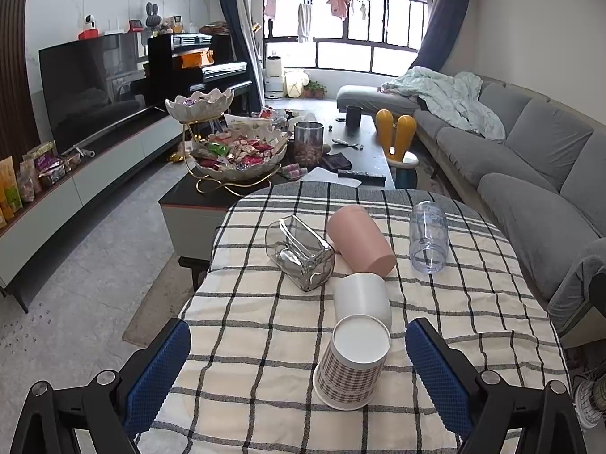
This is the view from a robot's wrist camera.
How long is the pink cup at (357, 236), measured along its longest visible side?
12.0cm.

What's the pink cup at (357, 236)'s width?
6.6cm.

Can you tell me which is farther away, the paper cup at (346, 375) or the white cup at (359, 292)?
The white cup.

